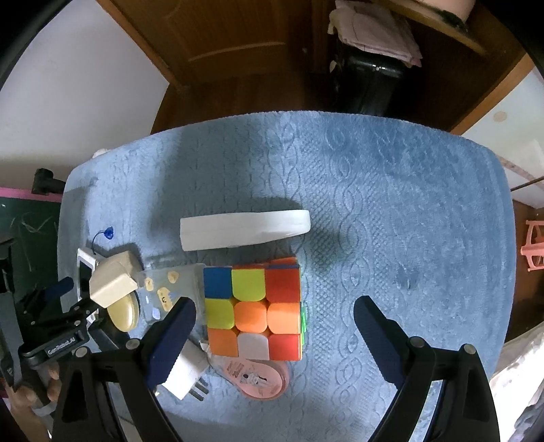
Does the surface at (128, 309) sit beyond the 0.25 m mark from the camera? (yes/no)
No.
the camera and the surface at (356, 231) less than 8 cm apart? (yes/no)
No.
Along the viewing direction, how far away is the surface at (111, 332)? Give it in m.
0.153 m.
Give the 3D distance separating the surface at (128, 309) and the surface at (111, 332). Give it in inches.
1.6 in.
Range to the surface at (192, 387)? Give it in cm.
13.6 cm.
